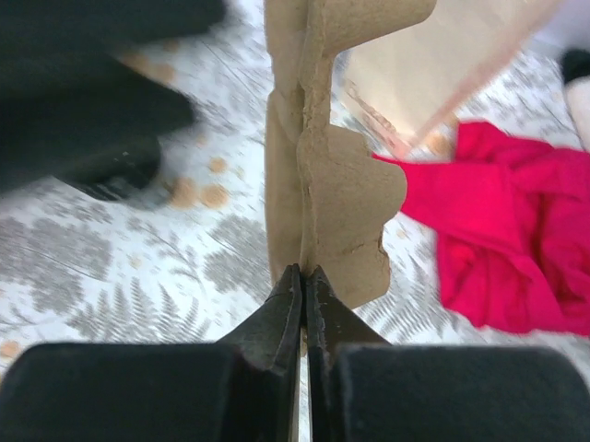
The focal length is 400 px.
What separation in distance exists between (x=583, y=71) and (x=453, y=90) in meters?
0.299

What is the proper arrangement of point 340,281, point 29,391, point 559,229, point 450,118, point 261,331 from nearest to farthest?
point 29,391, point 261,331, point 340,281, point 559,229, point 450,118

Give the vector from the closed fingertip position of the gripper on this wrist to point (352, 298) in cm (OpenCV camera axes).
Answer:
(2.1, 1.3, 1.9)

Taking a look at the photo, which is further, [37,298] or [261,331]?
[37,298]

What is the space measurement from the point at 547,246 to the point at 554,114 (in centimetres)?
19.6

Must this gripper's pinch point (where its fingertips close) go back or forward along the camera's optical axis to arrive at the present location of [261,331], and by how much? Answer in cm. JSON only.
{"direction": "back", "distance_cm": 6.4}

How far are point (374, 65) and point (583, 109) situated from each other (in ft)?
0.971

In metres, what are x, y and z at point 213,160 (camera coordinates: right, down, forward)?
(-0.098, -0.073, 0.486)

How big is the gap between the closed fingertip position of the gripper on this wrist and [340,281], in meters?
0.018

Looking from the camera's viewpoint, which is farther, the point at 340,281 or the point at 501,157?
the point at 501,157

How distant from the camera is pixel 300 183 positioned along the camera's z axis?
0.134 m

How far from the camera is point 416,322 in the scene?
1.452ft

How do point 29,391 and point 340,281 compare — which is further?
point 340,281

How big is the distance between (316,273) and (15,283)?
46.1 cm

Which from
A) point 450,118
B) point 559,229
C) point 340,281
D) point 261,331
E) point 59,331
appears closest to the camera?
point 261,331

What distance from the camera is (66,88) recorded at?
13.1 cm

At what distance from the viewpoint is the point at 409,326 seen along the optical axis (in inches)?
17.40

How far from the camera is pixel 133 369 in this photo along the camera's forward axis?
3.3cm

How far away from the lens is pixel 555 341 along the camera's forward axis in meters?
0.435

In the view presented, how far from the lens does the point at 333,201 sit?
0.141 meters

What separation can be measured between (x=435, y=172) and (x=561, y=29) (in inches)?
10.55

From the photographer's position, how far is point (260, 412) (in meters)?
0.048

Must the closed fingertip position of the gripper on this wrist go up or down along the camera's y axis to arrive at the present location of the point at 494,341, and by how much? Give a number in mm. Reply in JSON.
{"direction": "down", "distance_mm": 115}

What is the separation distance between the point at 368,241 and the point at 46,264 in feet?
1.421

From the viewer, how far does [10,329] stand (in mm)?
444

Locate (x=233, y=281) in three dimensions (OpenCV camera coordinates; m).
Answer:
(-0.069, 0.069, 0.454)

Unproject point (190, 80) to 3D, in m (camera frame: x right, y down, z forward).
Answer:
(-0.132, -0.178, 0.510)
